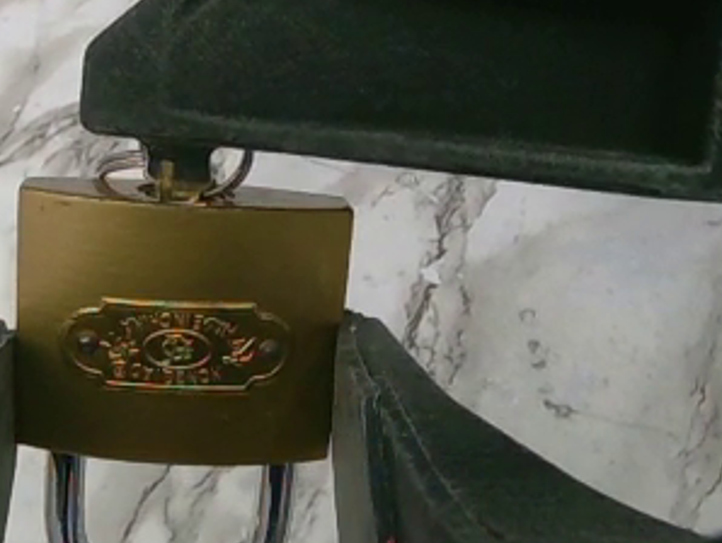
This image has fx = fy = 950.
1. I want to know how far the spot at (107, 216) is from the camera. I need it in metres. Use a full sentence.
The distance from the camera to the spot at (107, 216) is 0.129 metres.
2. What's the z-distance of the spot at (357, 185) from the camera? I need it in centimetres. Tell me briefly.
The spot at (357, 185) is at a depth of 38.3 centimetres.
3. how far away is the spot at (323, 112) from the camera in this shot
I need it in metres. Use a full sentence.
Along the camera's viewing axis, the spot at (323, 112) is 0.123 metres out.
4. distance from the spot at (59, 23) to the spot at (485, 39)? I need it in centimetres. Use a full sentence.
The direct distance between the spot at (59, 23) and the spot at (485, 39) works out to 35.8 centimetres.
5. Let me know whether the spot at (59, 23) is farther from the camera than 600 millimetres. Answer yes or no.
No.
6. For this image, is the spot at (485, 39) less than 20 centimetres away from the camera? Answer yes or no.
Yes.
